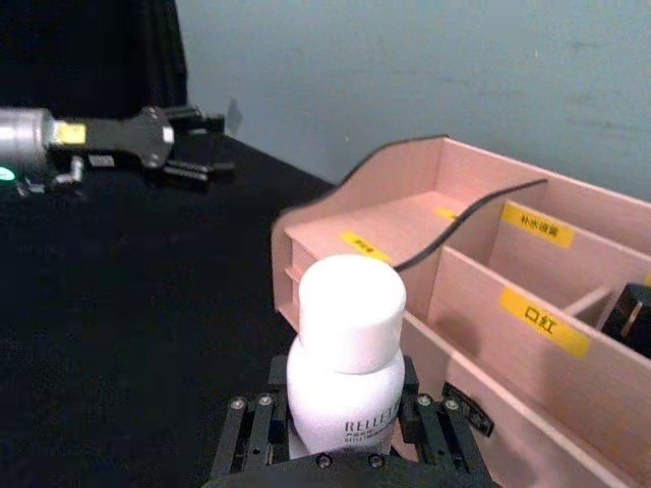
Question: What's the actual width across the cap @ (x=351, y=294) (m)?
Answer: 0.031

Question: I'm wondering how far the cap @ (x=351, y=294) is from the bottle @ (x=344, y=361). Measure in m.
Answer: 0.020

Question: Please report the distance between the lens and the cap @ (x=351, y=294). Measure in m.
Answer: 0.117

